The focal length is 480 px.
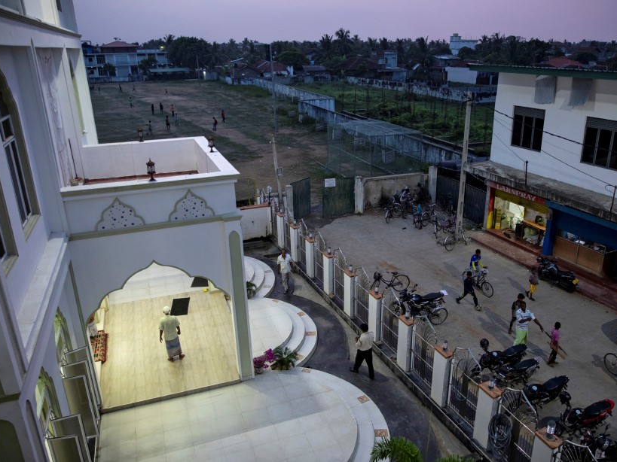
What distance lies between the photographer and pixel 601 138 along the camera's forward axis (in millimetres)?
14990

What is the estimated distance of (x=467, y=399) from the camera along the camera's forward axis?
31.0 ft

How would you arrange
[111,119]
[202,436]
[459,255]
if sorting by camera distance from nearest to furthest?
[202,436]
[459,255]
[111,119]

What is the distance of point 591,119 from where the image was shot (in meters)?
15.3

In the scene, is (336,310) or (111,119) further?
(111,119)

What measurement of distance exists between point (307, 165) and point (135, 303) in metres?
17.8

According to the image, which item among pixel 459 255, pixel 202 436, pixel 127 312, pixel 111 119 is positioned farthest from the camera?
pixel 111 119

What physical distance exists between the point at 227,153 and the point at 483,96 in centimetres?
3055

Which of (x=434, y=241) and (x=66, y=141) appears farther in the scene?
(x=434, y=241)

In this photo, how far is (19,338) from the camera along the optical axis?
16.8ft

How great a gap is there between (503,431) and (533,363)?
2648 mm

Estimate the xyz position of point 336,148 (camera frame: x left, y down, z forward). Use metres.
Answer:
(-1.56, -4.57, 26.84)

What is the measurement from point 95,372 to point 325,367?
5099 mm

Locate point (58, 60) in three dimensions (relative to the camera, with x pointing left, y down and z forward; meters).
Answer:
(6.10, -4.17, 12.04)

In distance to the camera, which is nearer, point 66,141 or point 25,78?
point 25,78

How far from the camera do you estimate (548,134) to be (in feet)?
54.7

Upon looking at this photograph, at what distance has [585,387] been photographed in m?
10.9

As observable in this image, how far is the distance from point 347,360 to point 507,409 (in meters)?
4.52

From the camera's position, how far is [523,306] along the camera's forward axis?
11.6m

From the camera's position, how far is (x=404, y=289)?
14805mm

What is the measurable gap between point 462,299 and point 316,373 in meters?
5.90

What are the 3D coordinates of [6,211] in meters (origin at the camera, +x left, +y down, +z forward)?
(3.74, -0.25, 6.14)

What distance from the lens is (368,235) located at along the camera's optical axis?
19.9 metres
